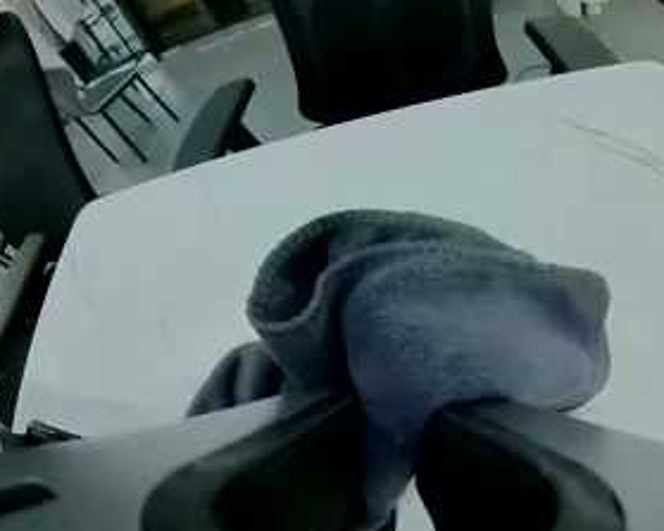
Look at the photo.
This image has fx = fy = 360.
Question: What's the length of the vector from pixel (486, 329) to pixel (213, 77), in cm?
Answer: 271.8

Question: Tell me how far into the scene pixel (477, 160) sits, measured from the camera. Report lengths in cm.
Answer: 25.8

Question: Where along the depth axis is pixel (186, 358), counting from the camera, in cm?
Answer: 27.3

